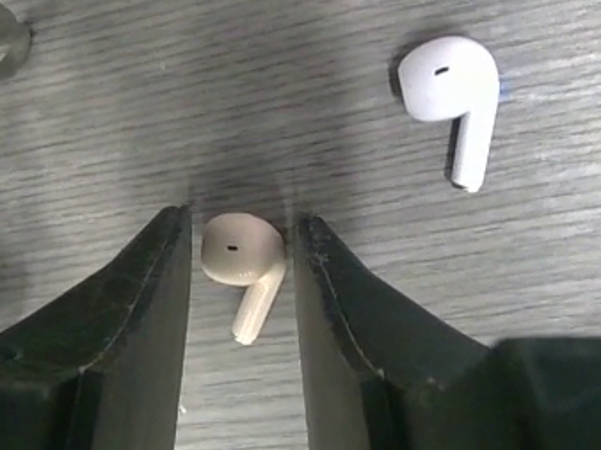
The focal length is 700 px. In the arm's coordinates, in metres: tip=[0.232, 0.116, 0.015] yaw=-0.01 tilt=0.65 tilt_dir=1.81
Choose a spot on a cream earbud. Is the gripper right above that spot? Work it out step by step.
Cream earbud: at (242, 257)
Spot straight below the gripper: (238, 236)
Error right in the picture ≈ 0.001 m
Error up in the picture ≈ -0.003 m
Picture right, in the arm's axes = (cos(yaw), sin(yaw)) = (cos(-0.01), sin(-0.01)) = (1.000, -0.010)
Picture up, in the arm's axes = (-sin(yaw), cos(yaw)) = (0.010, 1.000)
Move = error right × picture right + error up × picture up = 0.001 × (1.000, -0.010) + (-0.003) × (0.010, 1.000) = (0.001, -0.003) m
Target = tip + move = (0.232, 0.116) + (0.001, -0.003) = (0.233, 0.113) m
Length of the move = √(0.001² + (-0.003)²) = 0.003 m
Lined up (within 0.02 m)? 0.003 < 0.02, so yes
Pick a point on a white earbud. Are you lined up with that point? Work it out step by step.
White earbud: at (450, 96)
Spot straight below the gripper: (238, 236)
Error right in the picture ≈ 0.041 m
Error up in the picture ≈ 0.033 m
Picture right, in the arm's axes = (cos(yaw), sin(yaw)) = (cos(-0.01), sin(-0.01)) = (1.000, -0.010)
Picture up, in the arm's axes = (-sin(yaw), cos(yaw)) = (0.010, 1.000)
Move = error right × picture right + error up × picture up = 0.041 × (1.000, -0.010) + 0.033 × (0.010, 1.000) = (0.041, 0.033) m
Target = tip + move = (0.232, 0.116) + (0.041, 0.033) = (0.273, 0.149) m
Length of the move = √(0.041² + 0.033²) = 0.053 m
Lined up (within 0.02 m)? 0.053 ≥ 0.02, so no
